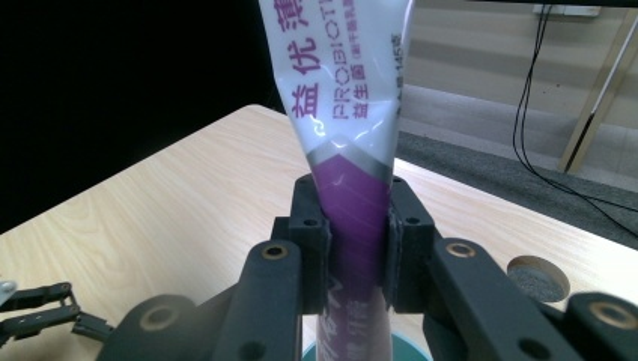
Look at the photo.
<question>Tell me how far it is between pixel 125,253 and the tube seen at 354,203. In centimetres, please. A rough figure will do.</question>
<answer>approx. 41 centimetres</answer>
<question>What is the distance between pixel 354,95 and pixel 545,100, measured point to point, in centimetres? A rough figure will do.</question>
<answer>approx. 146 centimetres</answer>
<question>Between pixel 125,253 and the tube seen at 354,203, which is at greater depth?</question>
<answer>pixel 125,253</answer>
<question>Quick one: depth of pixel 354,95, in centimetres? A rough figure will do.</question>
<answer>approx. 7 centimetres</answer>
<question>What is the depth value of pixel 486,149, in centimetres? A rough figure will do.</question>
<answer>approx. 153 centimetres</answer>
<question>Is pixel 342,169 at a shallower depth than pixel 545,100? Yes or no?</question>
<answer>yes</answer>
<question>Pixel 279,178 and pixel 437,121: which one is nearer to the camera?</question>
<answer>pixel 279,178</answer>
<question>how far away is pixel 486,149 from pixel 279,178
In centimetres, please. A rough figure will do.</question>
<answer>approx. 137 centimetres</answer>
